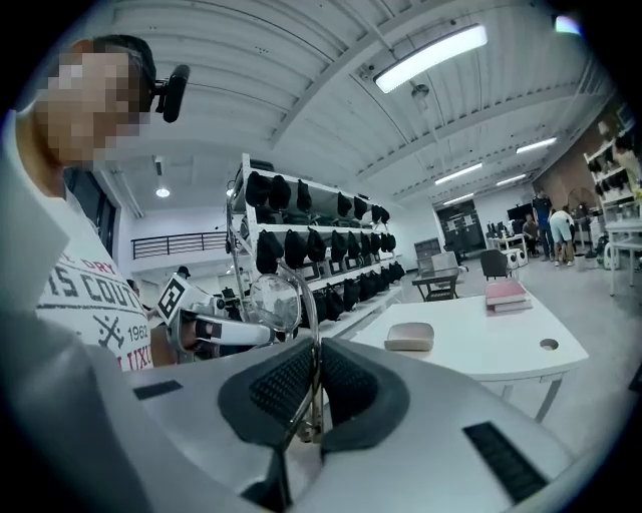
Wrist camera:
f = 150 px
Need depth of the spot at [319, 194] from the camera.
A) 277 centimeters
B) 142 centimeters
B)
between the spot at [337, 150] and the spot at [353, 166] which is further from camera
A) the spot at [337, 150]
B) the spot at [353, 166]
B)
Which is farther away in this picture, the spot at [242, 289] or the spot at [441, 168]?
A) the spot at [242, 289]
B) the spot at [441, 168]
B)
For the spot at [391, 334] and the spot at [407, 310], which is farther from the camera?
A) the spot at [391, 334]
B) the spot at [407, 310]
B)
